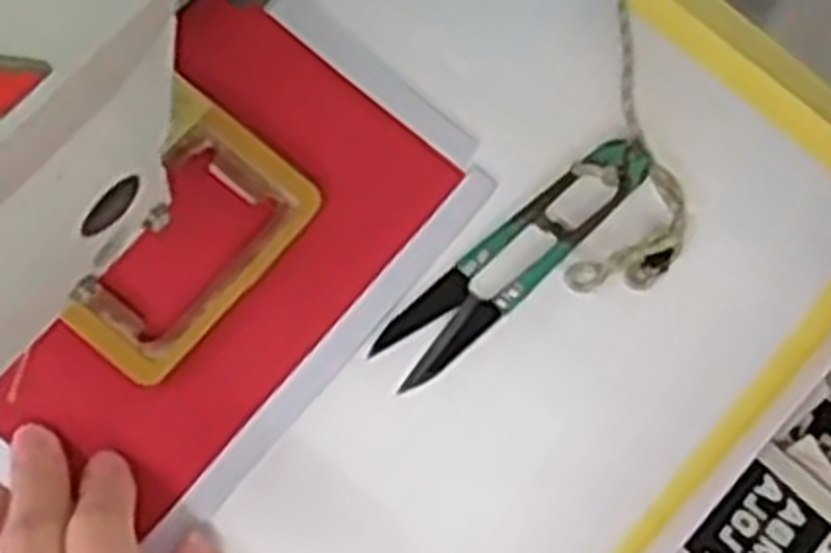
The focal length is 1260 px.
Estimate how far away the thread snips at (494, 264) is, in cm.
39.1
